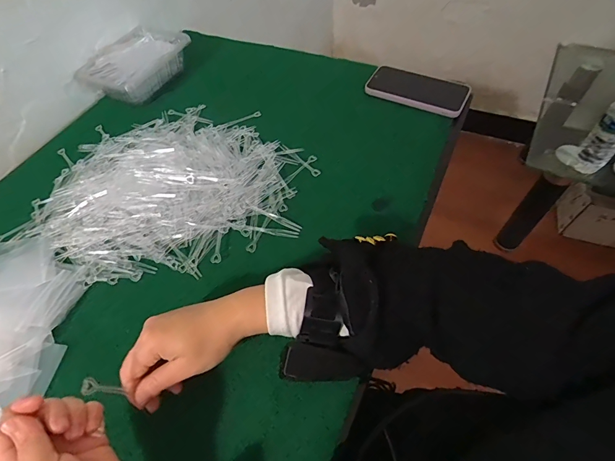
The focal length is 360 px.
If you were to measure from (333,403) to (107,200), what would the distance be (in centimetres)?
37.8

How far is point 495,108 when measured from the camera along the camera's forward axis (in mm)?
1458

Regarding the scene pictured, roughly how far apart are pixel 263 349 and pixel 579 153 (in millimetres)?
899

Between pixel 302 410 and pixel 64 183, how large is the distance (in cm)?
45.8

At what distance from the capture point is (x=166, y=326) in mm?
317

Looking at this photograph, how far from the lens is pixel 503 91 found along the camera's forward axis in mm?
1386

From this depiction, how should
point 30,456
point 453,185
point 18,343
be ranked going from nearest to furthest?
point 30,456 → point 18,343 → point 453,185

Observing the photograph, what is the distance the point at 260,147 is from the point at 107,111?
12.10 inches

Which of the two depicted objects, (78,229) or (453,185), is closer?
(78,229)

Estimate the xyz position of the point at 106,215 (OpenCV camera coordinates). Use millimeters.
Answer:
(-266, -20, 457)

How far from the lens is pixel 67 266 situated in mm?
431

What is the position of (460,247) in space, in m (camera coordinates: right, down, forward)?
(0.149, 0.016, 0.355)

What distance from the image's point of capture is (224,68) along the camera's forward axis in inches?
30.25

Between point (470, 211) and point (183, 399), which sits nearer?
point (183, 399)

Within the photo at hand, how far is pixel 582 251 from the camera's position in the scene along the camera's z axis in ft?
4.10

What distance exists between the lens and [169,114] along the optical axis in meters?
0.59

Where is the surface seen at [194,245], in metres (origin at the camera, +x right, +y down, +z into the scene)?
(-0.143, 0.018, 0.442)

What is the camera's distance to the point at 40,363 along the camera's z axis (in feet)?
1.23

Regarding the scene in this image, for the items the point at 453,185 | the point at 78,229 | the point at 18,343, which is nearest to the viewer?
the point at 18,343

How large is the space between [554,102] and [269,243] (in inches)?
42.04

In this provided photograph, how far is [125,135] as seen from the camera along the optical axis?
554mm

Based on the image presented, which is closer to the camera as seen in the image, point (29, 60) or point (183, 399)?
point (183, 399)

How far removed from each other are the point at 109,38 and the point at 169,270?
0.48 meters
